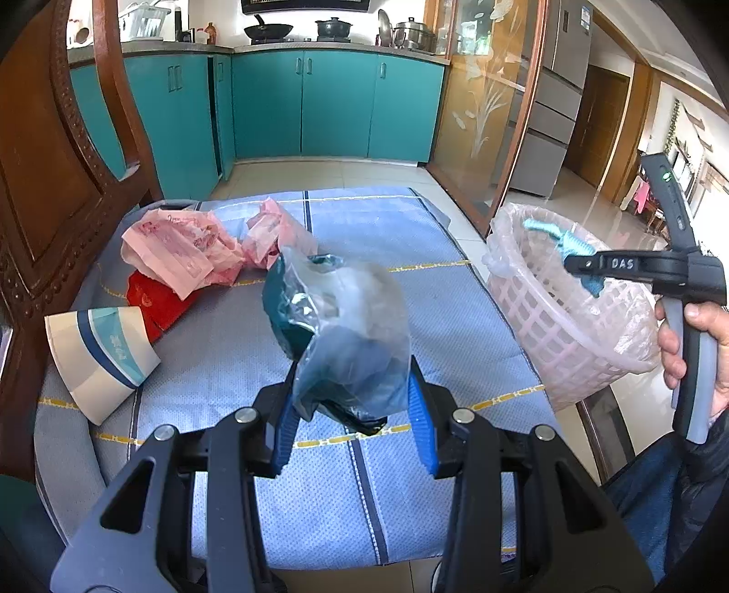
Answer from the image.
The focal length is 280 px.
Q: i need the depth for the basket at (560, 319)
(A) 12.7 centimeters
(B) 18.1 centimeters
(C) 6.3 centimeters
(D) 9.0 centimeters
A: B
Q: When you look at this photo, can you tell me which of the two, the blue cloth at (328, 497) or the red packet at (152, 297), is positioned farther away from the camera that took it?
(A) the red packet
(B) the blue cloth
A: A
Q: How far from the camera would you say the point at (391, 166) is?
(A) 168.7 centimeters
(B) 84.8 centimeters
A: A
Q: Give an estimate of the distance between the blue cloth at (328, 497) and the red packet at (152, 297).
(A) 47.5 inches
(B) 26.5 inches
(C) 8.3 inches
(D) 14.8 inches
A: C
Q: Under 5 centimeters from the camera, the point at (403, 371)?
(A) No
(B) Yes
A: A
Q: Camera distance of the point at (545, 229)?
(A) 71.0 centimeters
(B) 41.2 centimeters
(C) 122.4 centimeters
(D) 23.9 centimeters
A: D
